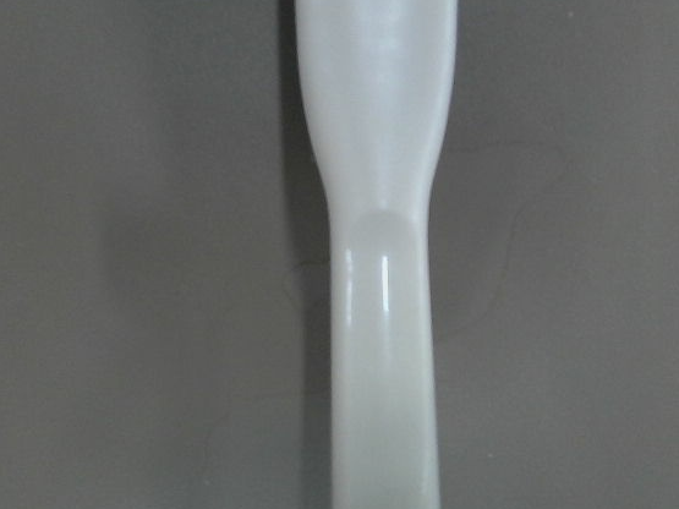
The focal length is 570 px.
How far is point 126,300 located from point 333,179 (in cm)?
10.1

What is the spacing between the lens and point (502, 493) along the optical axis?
0.726 ft

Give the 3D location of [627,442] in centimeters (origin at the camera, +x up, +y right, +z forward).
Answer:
(-7.3, 11.1, 22.0)

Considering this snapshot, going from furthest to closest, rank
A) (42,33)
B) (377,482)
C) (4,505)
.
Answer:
(4,505) > (42,33) > (377,482)

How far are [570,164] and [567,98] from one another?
0.023 m

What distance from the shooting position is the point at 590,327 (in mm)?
212

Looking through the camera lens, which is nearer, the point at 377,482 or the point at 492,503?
the point at 377,482

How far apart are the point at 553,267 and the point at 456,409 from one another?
0.064 meters

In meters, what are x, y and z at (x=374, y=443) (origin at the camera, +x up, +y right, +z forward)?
(-0.045, 0.008, 0.135)

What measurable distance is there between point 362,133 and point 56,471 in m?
0.174

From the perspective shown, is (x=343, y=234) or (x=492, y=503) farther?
(x=492, y=503)

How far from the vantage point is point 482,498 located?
221 millimetres

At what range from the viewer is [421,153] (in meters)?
0.147

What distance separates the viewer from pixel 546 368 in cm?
21.4

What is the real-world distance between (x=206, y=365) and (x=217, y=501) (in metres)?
0.055

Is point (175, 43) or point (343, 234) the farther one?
point (175, 43)

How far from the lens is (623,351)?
0.214 m

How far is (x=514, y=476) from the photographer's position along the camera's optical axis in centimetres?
22.0

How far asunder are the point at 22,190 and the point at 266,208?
8.5 cm

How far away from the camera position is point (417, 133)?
146 mm

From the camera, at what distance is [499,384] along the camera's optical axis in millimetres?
214

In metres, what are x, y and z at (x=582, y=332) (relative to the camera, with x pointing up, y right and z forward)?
(-0.029, 0.091, 0.212)

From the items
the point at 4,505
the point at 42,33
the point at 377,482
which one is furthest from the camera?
the point at 4,505
